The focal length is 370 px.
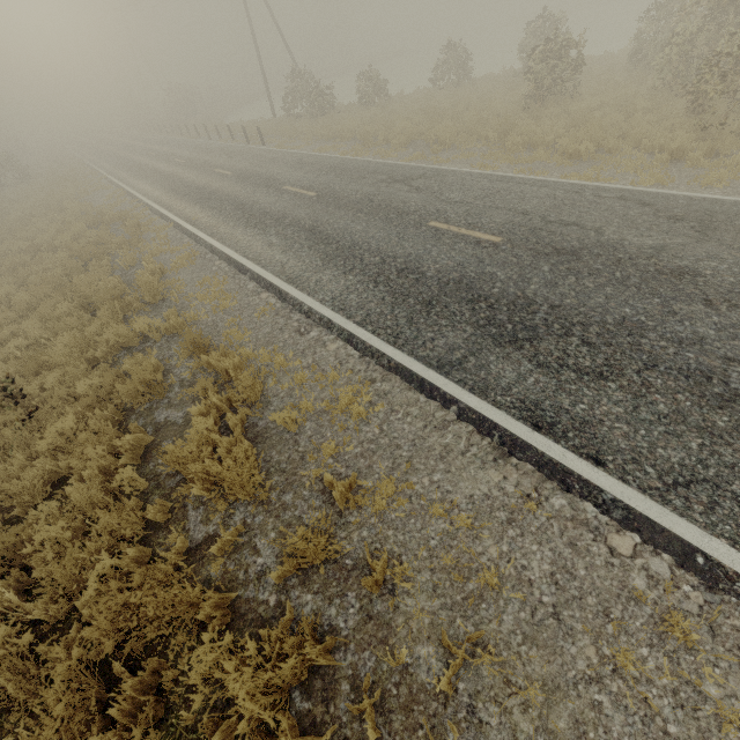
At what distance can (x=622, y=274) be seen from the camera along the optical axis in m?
5.91

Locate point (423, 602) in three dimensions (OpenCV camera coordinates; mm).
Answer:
(494, 2141, 3400)

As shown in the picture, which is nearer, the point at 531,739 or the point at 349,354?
the point at 531,739

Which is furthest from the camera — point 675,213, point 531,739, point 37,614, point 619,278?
point 675,213

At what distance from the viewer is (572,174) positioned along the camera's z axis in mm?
9578

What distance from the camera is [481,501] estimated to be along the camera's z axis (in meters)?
3.98

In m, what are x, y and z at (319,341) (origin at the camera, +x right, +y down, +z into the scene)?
(-0.90, -0.51, 6.63)

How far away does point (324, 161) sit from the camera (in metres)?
15.6

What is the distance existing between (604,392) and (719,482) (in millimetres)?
1329

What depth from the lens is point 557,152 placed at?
1121cm

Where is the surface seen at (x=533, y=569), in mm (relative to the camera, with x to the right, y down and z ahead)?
(1515, 1847, 3426)

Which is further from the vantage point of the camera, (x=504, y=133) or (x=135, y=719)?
(x=504, y=133)

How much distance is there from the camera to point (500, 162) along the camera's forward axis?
1172 centimetres

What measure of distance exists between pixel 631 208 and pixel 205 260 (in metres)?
10.5

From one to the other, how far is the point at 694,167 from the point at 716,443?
8803mm

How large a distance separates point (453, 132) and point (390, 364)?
1348 cm

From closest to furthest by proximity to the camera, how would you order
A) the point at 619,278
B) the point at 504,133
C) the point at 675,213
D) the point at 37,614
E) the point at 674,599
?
the point at 674,599 < the point at 37,614 < the point at 619,278 < the point at 675,213 < the point at 504,133

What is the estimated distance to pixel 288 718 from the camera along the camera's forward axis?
2.91 metres

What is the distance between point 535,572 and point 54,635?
5.03 m

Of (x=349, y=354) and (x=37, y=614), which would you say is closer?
(x=37, y=614)

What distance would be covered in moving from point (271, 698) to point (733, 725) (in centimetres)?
329

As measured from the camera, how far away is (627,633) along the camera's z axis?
298cm
